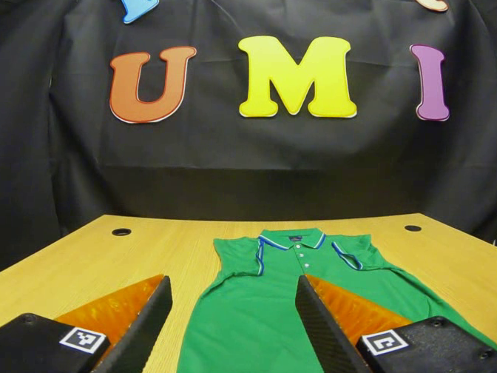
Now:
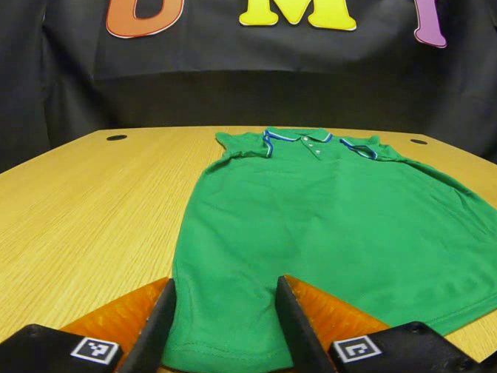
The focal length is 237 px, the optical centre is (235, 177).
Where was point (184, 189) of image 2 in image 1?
[184, 317]
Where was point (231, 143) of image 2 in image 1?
[226, 258]
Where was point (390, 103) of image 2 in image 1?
[388, 189]
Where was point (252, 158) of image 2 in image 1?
[244, 277]
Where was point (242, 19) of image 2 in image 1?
[242, 110]
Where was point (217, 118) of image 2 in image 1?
[218, 212]
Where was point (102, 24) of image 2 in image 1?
[106, 102]
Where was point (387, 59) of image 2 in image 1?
[386, 144]
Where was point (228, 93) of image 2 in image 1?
[228, 189]
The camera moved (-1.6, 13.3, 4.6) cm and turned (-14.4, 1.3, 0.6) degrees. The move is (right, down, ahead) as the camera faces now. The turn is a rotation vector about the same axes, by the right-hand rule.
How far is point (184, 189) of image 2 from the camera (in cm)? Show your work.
In image 1: (184, 317)
Lens distortion: too large to triangulate
Depth: about 27.5 cm
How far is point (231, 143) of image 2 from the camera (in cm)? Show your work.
In image 1: (226, 258)
Lens distortion: too large to triangulate
Depth: about 43.5 cm
